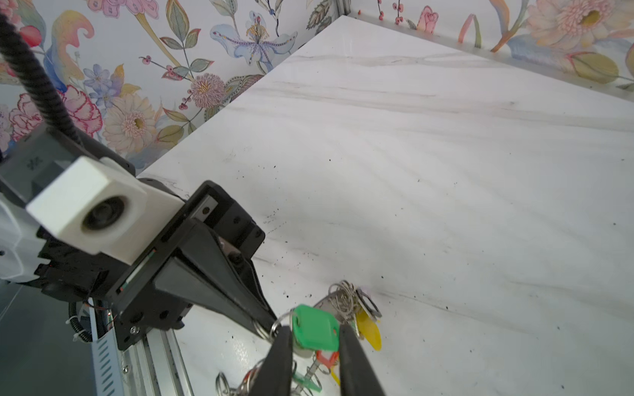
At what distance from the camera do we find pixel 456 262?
12.85 inches

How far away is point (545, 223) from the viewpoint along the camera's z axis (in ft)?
1.056

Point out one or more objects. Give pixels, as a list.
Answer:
- green tag (315,327)

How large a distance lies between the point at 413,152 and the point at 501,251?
0.604 ft

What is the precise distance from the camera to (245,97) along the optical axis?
642 millimetres

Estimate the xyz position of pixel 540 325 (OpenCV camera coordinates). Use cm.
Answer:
(23.7, 12.6, 27.5)

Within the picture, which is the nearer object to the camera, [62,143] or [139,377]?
[62,143]

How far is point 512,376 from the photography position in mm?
261

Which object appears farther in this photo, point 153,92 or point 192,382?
point 153,92

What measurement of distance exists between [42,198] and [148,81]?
59.7 cm

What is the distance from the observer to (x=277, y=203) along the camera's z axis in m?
0.449

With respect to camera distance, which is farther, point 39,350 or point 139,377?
point 39,350

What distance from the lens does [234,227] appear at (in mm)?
209

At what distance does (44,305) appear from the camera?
18.69 inches

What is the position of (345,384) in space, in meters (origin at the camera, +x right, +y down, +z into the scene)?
(0.008, 0.049, 0.071)

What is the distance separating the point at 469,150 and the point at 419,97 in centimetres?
14.4

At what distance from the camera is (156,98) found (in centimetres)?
59.8

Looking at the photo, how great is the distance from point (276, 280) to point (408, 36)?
1.891ft
